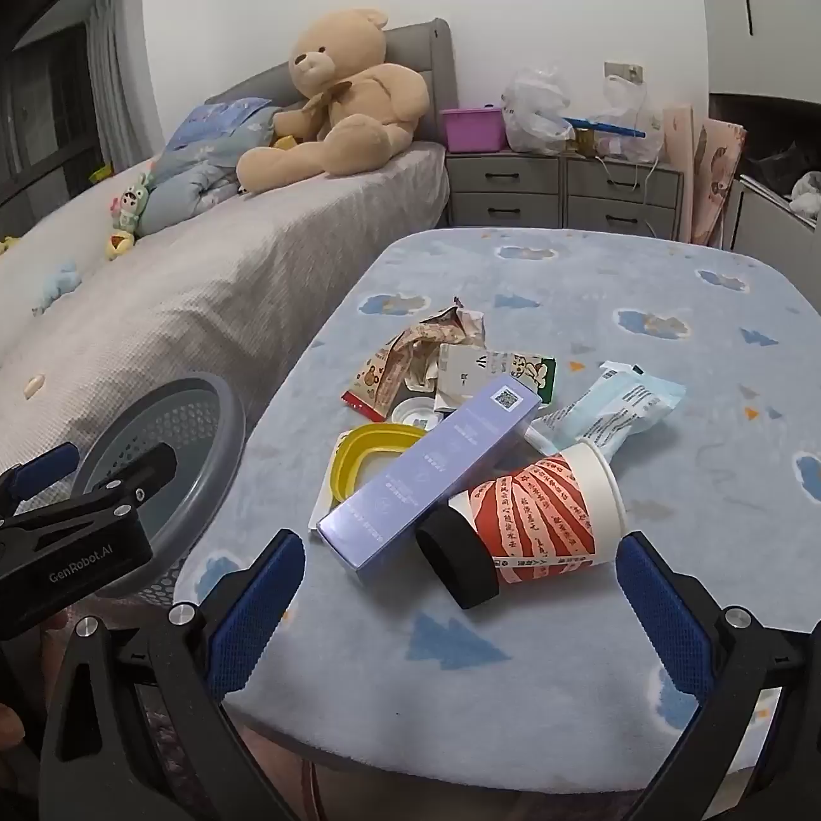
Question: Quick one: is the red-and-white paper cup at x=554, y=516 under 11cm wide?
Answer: Yes

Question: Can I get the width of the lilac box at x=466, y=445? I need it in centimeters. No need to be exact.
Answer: About 3cm

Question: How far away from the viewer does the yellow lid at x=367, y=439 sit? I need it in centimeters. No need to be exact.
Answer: About 28cm

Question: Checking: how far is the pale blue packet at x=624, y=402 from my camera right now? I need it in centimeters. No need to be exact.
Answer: About 24cm

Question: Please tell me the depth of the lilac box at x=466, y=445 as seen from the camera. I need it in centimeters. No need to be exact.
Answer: About 21cm

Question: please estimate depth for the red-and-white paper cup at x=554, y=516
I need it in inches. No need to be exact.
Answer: About 7in

